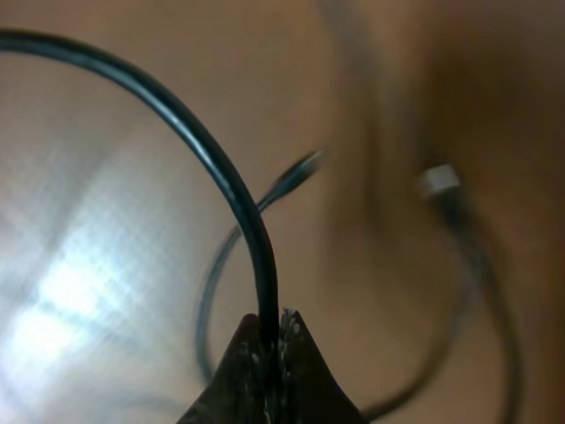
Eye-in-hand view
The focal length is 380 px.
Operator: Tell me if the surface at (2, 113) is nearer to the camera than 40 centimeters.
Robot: yes
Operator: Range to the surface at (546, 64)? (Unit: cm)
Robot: Somewhere near 22.9 centimeters.
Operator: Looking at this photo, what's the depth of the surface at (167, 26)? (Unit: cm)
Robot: Close to 20.0 centimeters.
